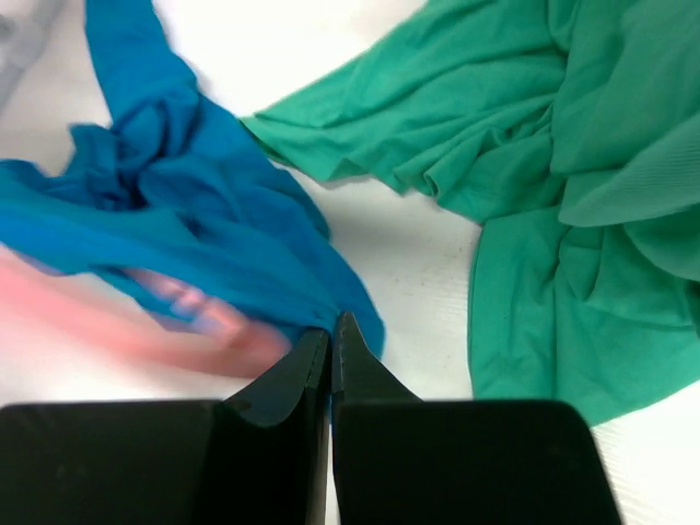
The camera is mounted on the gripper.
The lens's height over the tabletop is twenty-nine centimetres.
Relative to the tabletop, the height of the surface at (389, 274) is zero centimetres.
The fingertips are fifteen centimetres off the tabletop.
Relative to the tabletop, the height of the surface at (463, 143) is three centimetres.
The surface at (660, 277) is three centimetres above the tabletop.
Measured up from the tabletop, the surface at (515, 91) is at two centimetres.
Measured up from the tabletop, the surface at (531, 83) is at two centimetres.
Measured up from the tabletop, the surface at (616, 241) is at three centimetres.
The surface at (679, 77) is fifteen centimetres above the tabletop.
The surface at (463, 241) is zero centimetres above the tabletop.
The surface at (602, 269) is three centimetres above the tabletop.
